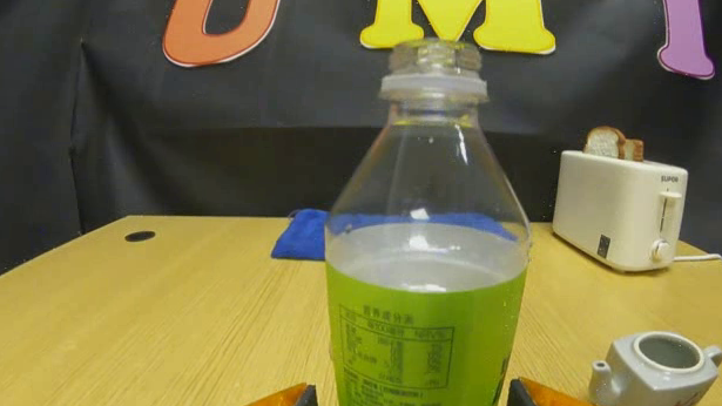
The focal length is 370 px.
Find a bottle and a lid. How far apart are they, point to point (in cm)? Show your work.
Bottle: pixel (426, 227), depth: about 9.1 cm
Lid: pixel (432, 65), depth: about 9.0 cm
Difference across the image: about 5.0 cm
Depth difference = 9.1 - 9.0 = 0.1 cm
Straight-line distance = sqrt(difference across the image^2 + depth difference^2) = sqrt(5.0^2 + 0.1^2) = 5.0 cm
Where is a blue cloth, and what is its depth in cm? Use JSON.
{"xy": [301, 241], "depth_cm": 48.0}
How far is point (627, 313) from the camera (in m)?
0.307
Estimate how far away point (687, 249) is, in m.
0.496
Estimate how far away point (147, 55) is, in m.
0.529
